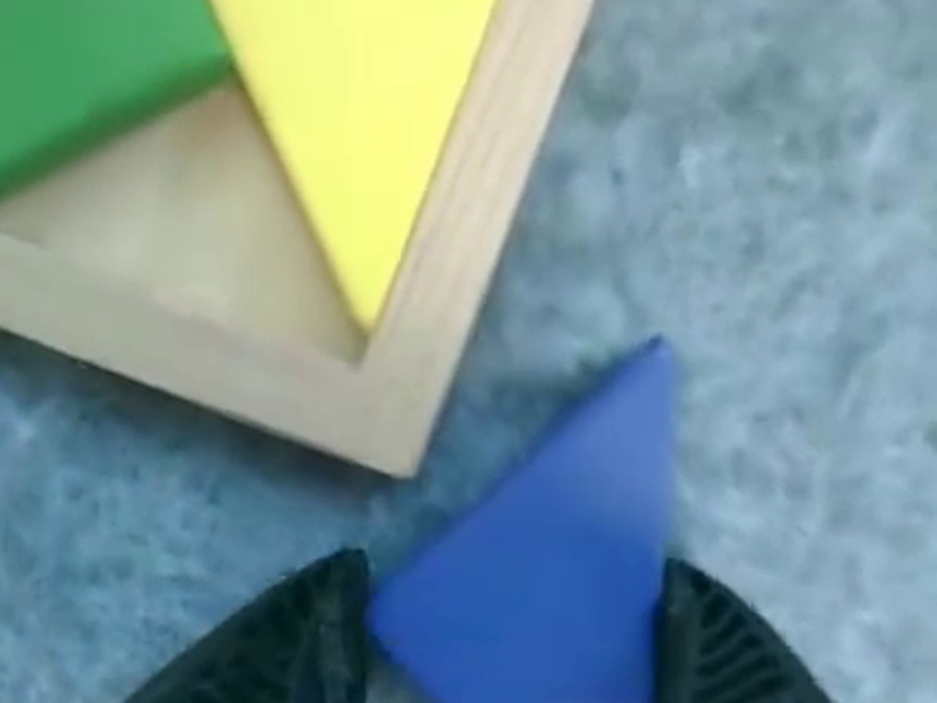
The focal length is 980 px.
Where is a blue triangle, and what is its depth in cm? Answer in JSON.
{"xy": [519, 620], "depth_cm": 11.0}
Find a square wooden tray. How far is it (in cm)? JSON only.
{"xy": [165, 263], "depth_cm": 11.5}
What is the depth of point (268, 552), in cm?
12.0
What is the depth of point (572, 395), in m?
0.12
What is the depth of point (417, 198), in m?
0.11
